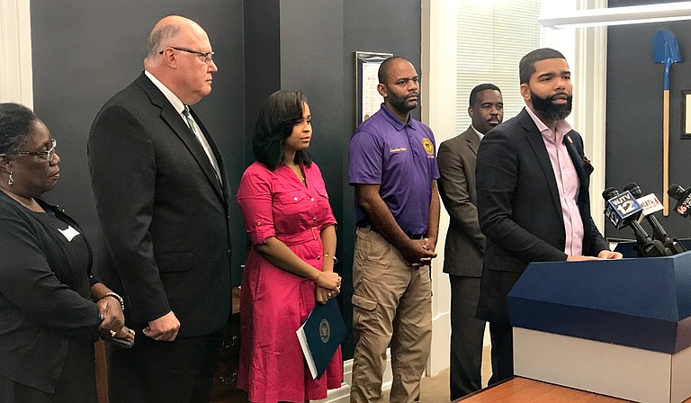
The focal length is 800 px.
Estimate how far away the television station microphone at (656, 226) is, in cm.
219.5
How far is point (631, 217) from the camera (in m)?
2.17
